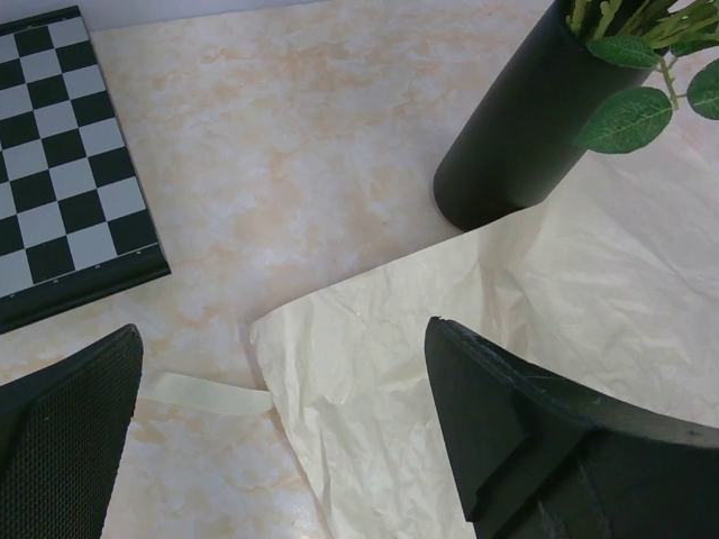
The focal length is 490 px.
How far ahead of your fingertips is the paper located at column 604, row 281, counting only the way the gripper faces? 20.3 centimetres.
How far across, left or right, is the paper located at column 604, row 281 from the jaws? 29.6 centimetres right.
